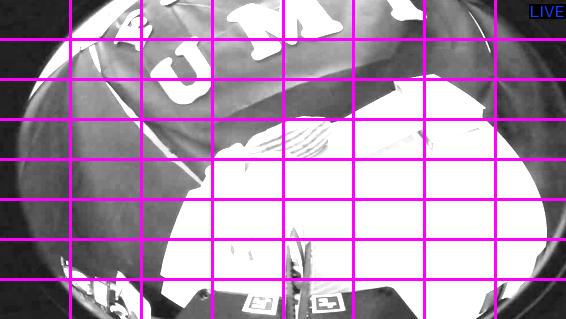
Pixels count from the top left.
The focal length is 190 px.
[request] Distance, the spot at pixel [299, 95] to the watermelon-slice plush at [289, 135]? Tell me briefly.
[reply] roughly 31.1 cm
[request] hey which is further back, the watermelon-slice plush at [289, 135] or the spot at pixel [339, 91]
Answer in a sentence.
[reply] The spot at pixel [339, 91] is the farther one.
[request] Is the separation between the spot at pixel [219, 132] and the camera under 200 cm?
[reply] Yes.
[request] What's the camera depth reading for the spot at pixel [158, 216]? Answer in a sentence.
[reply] That's 86.7 cm.
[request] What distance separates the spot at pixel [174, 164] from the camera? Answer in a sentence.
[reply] That's 99.8 cm.
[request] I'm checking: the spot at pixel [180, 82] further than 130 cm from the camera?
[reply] No.
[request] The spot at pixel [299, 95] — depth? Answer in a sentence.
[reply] The camera is 75.1 cm from the spot at pixel [299, 95].
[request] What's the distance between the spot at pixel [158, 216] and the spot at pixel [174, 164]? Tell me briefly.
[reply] 35.9 cm
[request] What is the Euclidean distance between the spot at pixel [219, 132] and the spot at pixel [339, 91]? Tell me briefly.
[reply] Straight line: 59.8 cm.
